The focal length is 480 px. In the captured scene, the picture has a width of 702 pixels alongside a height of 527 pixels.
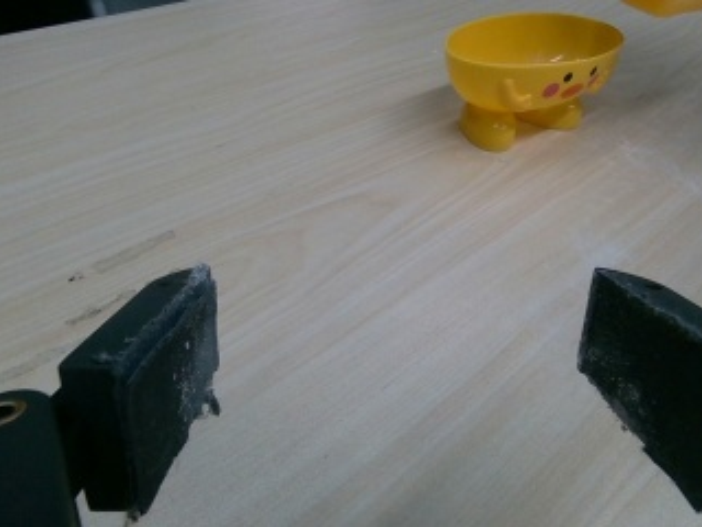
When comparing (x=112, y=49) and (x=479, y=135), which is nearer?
(x=479, y=135)

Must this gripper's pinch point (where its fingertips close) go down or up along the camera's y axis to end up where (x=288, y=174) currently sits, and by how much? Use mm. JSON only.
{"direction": "up", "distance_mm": 60}

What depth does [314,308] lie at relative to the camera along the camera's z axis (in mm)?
215

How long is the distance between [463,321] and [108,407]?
17.0cm

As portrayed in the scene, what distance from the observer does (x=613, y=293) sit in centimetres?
8.6

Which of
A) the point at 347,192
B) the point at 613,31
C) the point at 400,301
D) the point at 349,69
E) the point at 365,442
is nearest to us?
the point at 365,442

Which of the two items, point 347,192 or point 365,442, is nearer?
point 365,442

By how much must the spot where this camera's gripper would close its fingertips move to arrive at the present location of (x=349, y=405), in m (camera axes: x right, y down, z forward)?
(-0.012, 0.047, 0.070)

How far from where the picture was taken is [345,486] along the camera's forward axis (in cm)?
16.3

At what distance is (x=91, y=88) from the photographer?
0.343m

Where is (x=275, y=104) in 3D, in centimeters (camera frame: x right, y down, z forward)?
(-5.3, -11.2, 33.6)

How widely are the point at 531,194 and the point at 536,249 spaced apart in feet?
0.151

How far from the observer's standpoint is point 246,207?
0.852ft

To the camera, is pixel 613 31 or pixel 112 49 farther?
pixel 112 49

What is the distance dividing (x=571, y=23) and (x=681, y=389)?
31.8 cm

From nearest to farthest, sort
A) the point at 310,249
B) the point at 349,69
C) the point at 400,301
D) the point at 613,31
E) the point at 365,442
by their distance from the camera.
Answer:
the point at 365,442, the point at 400,301, the point at 310,249, the point at 613,31, the point at 349,69

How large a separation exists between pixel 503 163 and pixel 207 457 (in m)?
0.234

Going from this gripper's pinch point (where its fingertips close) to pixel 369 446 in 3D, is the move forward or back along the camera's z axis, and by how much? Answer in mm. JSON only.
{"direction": "forward", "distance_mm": 60}

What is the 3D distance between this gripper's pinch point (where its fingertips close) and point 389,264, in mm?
121

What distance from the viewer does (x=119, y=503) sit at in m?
0.069

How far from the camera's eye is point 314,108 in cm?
33.5

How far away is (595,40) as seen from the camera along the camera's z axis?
0.306 metres

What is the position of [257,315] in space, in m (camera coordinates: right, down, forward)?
(-0.041, 0.023, 0.212)

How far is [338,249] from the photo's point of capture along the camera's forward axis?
0.240 meters

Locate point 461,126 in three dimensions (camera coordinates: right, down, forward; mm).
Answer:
(73, -91, 314)

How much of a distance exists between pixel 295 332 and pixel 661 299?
0.491 ft

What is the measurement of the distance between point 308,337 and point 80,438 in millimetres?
140
